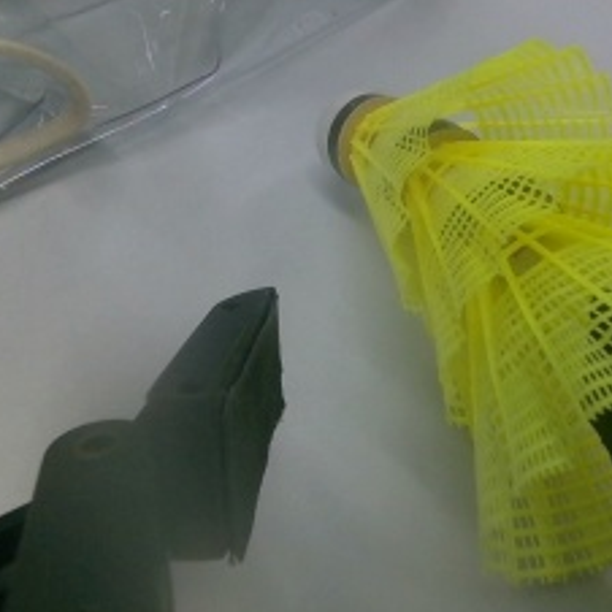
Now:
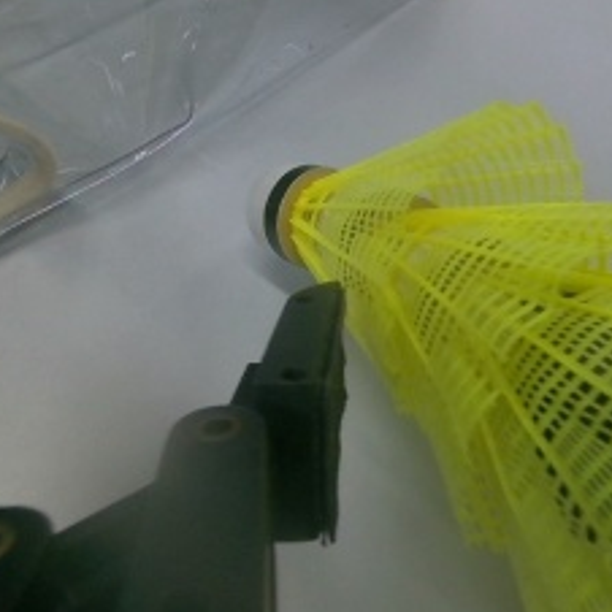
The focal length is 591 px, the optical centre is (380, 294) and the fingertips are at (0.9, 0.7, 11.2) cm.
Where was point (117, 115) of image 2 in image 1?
[150, 66]
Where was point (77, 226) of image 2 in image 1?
[104, 165]
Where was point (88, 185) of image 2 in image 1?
[115, 128]
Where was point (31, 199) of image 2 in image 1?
[63, 137]
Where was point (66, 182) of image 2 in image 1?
[94, 125]
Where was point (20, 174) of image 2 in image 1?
[55, 114]
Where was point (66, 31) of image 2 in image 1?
out of view
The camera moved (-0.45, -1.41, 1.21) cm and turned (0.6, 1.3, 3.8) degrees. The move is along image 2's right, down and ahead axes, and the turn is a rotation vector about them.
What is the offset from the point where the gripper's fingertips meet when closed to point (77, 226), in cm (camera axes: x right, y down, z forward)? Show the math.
In image 1: (104, 165)
Lens distortion: small
Without the rotation = (104, 165) rotated by (-0.6, -1.3, -3.8) degrees = (80, 189)
Parallax in y = 189 - 226 = -37 px
Pixels from centre = 189 - 294 = -105 px
Depth = (focal length * move down - pixels from centre * move ahead) / parallax = (591 * (-1.41) - (-105) * 1.21) / (-37) = (-833.31 - (-127.05)) / (-37) = -706.26 / (-37) = 19.1 cm
Right of the camera = (x - centre x) * depth / focal length = (77 - 380) * 19.1 / 591 = -9.8 cm
Down from the camera = (y - centre y) * depth / focal length = (226 - 294) * 19.1 / 591 = -2.2 cm
Offset = (right, down, depth) - fingertips = (-9.8, -2.2, 19.1) - (0.9, 0.7, 11.2) = (-10.7, -2.9, 7.9) cm
Would closing now pinch that exact spot? no
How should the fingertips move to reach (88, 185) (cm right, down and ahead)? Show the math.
In image 1: (115, 128)
Lens distortion: small
Without the rotation = (115, 128) rotated by (-0.6, -1.3, -3.8) degrees = (89, 151)
Parallax in y = 151 - 185 = -34 px
Pixels from centre = 151 - 294 = -143 px
Depth = (focal length * move down - pixels from centre * move ahead) / parallax = (591 * (-1.41) - (-143) * 1.21) / (-34) = (-833.31 - (-173.03)) / (-34) = -660.28 / (-34) = 19.4 cm
Right of the camera = (x - centre x) * depth / focal length = (88 - 380) * 19.4 / 591 = -9.6 cm
Down from the camera = (y - centre y) * depth / focal length = (185 - 294) * 19.4 / 591 = -3.6 cm
Offset = (right, down, depth) - fingertips = (-9.6, -3.6, 19.4) - (0.9, 0.7, 11.2) = (-10.5, -4.3, 8.2) cm
Would closing now pinch that exact spot? no
